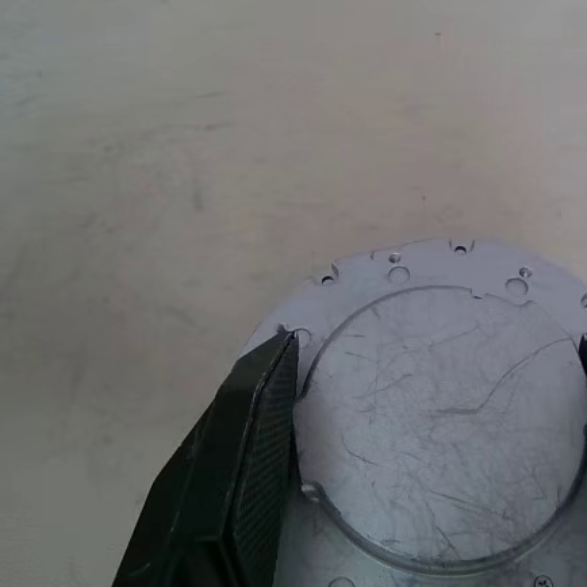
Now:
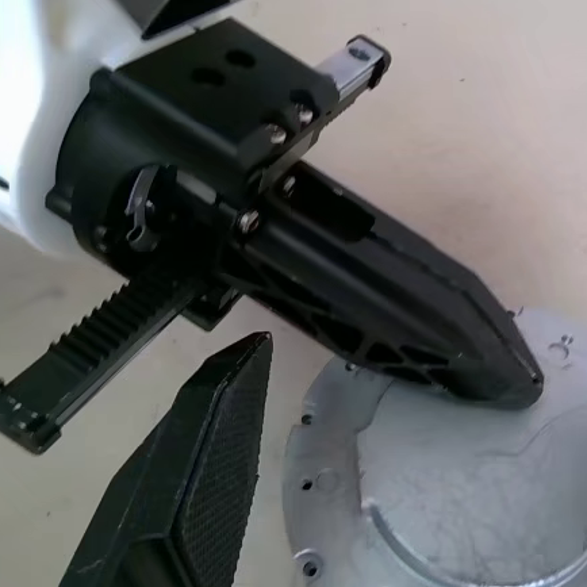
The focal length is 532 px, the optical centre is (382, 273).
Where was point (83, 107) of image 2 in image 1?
out of view
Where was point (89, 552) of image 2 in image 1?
on the gripper
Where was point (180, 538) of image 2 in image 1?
on the gripper
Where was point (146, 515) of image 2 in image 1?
on the gripper
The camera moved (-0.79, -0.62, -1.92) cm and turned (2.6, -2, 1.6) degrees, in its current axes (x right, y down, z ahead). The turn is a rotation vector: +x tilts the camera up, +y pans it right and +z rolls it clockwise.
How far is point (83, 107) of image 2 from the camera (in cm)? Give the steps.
In image 1: out of view, so can't triangulate
Depth: about 9.2 cm
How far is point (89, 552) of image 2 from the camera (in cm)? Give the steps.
In image 1: it moves with the camera, so can't triangulate
Depth: about 5.8 cm
